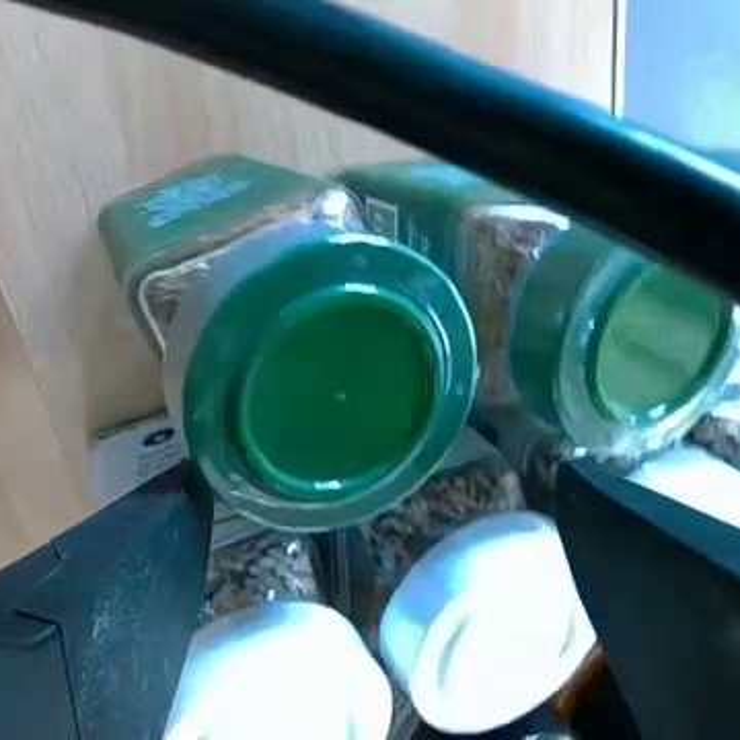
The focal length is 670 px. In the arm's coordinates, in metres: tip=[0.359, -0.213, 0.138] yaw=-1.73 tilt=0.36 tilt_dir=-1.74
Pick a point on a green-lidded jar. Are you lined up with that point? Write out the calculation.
Green-lidded jar: pixel (323, 391)
Spot straight below the gripper: (208, 287)
Gap right in the image ≈ -0.015 m (measured parallel to the ground, though from here the point appears right of the landing spot)
Gap up in the image ≈ 0.023 m (measured parallel to the ground, though from here the point appears below the landing spot)
Image right, in the arm's axes = (cos(yaw), sin(yaw)) = (cos(-1.73), sin(-1.73)) = (-0.159, -0.987)
Image up, in the arm's axes = (-sin(yaw), cos(yaw)) = (0.987, -0.159)
Move = gap right × image right + gap up × image up = -0.015 × (-0.159, -0.987) + 0.023 × (0.987, -0.159) = (0.025, 0.011) m
Goal = tip + move = (0.359, -0.213) + (0.025, 0.011) = (0.384, -0.202) m
Distance to move = √(0.025² + 0.011²) = 0.027 m
Lined up (within 0.02 m)? 0.027 ≥ 0.02, so no
